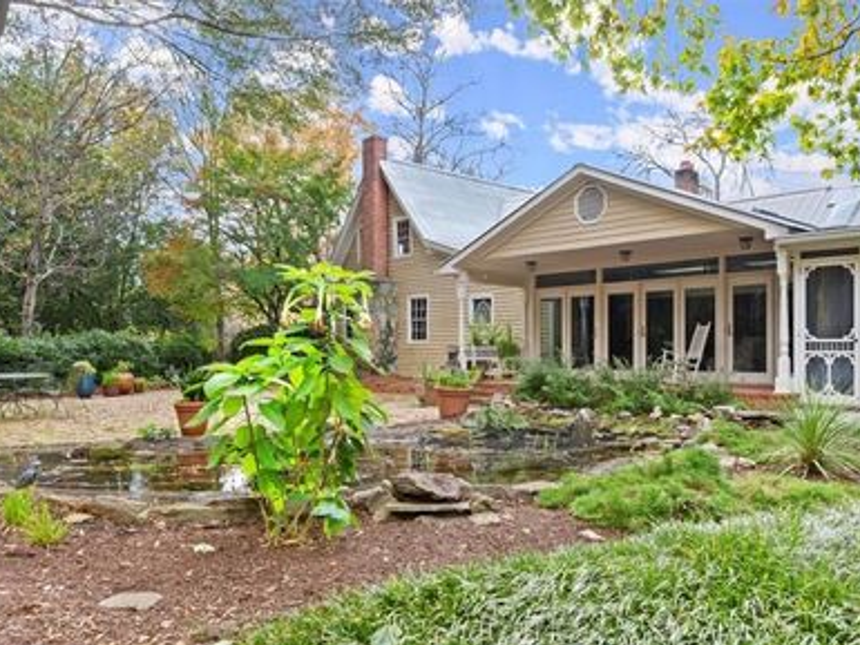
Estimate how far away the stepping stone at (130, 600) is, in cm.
318.2
